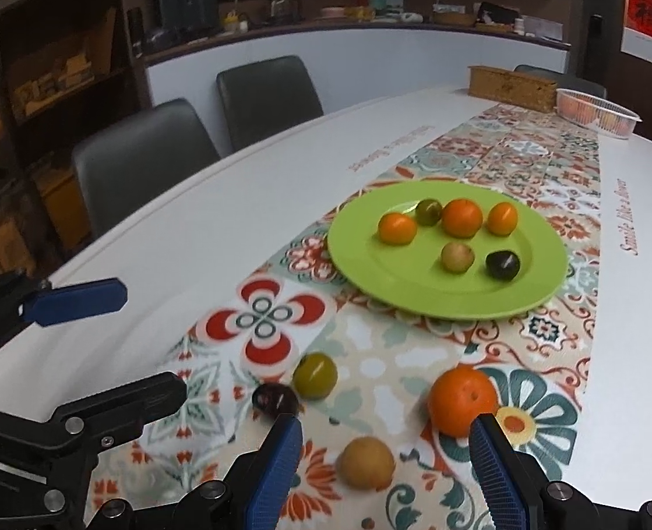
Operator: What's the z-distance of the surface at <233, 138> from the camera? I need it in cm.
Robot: Maybe 106.6 cm.
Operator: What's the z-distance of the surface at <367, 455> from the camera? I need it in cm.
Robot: Maybe 15.8 cm.
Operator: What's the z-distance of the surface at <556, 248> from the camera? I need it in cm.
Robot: Maybe 27.8 cm.
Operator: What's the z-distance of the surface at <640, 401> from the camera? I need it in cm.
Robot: Maybe 16.5 cm.
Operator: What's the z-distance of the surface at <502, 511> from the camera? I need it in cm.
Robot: Maybe 6.7 cm.
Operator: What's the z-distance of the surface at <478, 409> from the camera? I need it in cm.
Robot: Maybe 16.3 cm.
